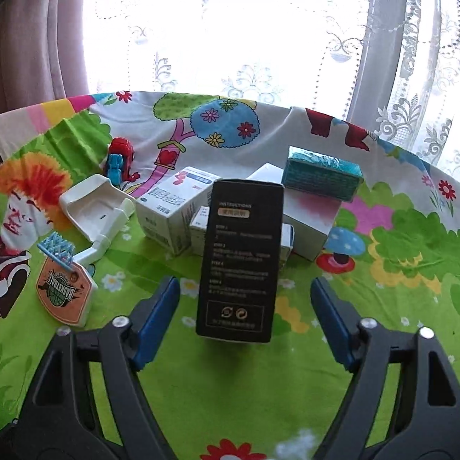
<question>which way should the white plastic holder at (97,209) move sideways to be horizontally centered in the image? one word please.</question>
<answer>right</answer>
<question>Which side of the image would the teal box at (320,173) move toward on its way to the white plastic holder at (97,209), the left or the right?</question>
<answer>left</answer>
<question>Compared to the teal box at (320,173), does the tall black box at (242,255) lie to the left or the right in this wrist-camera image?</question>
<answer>left</answer>
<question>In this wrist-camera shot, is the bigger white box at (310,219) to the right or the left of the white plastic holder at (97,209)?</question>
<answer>right</answer>
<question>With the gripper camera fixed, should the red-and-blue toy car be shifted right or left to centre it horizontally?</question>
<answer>right</answer>
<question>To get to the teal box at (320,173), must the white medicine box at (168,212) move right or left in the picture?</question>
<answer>right</answer>
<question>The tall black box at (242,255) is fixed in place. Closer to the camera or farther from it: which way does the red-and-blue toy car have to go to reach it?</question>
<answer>closer</answer>
